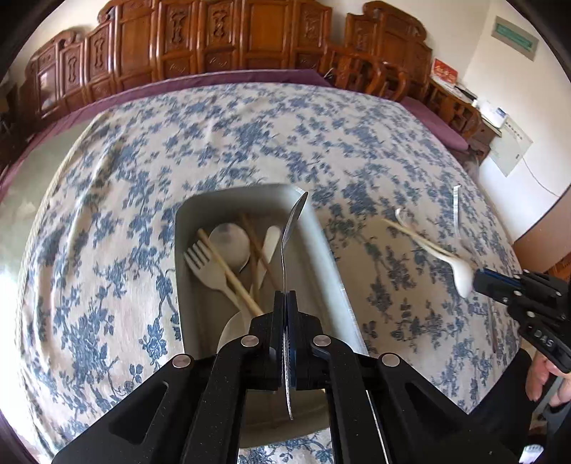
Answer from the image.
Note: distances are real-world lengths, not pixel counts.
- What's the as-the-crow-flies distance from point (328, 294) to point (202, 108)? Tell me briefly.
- approx 43.8 cm
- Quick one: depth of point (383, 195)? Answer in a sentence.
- It's about 30.1 cm away.
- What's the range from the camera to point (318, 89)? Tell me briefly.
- Around 51.0 cm.
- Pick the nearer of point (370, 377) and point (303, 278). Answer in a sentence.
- Pretty sure it's point (370, 377).
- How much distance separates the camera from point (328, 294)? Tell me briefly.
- Maybe 18.3 cm.
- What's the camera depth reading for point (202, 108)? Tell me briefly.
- Roughly 37.8 cm.
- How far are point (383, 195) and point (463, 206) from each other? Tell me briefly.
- Roughly 21.9 cm.
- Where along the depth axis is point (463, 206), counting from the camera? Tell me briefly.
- Estimated at 33.6 cm.
